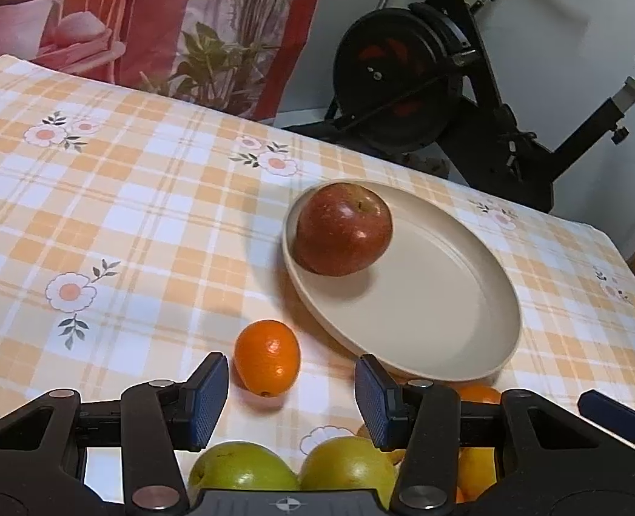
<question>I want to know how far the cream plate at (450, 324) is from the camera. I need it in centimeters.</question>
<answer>Around 32.5 centimeters.</answer>
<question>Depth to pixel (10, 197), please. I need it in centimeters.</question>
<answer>The depth is 26.6 centimeters.</answer>
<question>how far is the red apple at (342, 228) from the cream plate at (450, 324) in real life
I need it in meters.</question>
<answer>The distance is about 0.116 meters.</answer>
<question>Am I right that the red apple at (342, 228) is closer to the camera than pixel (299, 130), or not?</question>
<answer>Yes</answer>
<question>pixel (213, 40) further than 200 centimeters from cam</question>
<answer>No</answer>
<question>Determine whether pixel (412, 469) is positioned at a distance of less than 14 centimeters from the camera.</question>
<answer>Yes</answer>
